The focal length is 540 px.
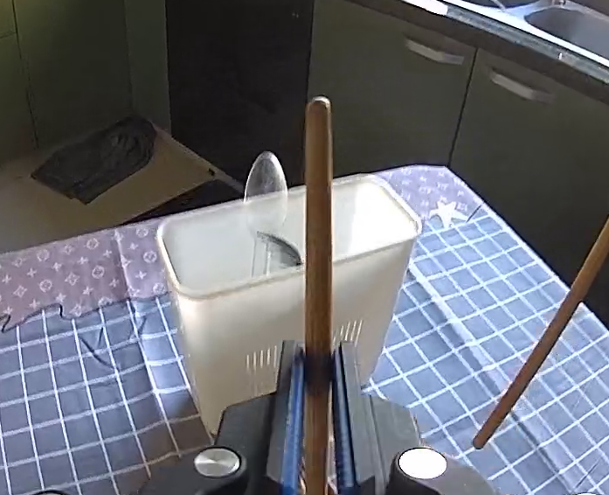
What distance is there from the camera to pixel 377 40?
1.03 meters

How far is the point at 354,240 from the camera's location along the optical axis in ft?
1.05

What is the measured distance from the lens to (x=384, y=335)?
360 millimetres

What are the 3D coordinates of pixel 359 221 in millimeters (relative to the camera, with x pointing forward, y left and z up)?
(330, -34, 16)

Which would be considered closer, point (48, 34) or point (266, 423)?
point (266, 423)

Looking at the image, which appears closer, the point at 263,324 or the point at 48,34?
the point at 263,324

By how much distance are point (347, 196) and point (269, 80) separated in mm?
1078

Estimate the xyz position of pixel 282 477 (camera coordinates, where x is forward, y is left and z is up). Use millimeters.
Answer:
(79, 3, -36)

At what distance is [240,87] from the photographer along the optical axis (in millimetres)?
1436

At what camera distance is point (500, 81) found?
0.86m

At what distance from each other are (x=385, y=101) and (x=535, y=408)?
0.83 metres

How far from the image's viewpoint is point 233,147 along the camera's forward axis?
5.247 feet

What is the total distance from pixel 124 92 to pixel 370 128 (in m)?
1.15

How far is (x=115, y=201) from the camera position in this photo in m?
1.68

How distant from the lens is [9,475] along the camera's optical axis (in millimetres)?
321

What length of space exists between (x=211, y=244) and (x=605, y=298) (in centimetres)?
87.9

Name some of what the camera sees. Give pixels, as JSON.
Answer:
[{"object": "white utensil holder", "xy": [294, 303]}, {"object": "clear spoon", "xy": [267, 184]}, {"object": "wooden chopstick", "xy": [317, 224]}]

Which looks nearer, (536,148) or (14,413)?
(14,413)
